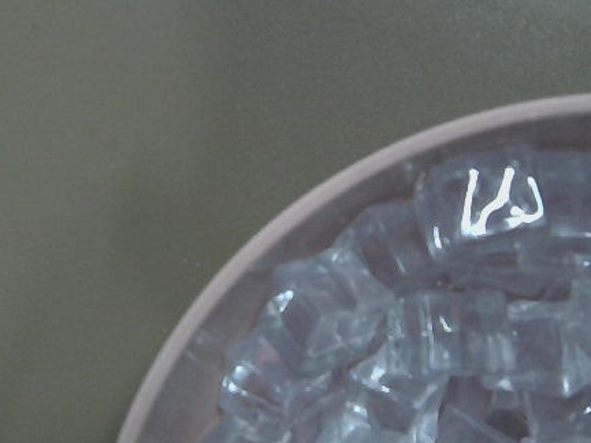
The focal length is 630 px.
> Does the camera see point (374,257) at a greater distance than point (140,315)?
A) Yes
B) No
B
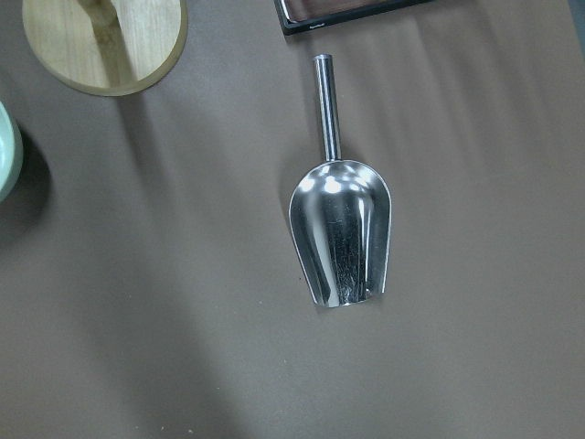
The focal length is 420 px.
> Does the camera see point (54,380) at a greater distance than point (565,17)?
A) Yes
B) No
B
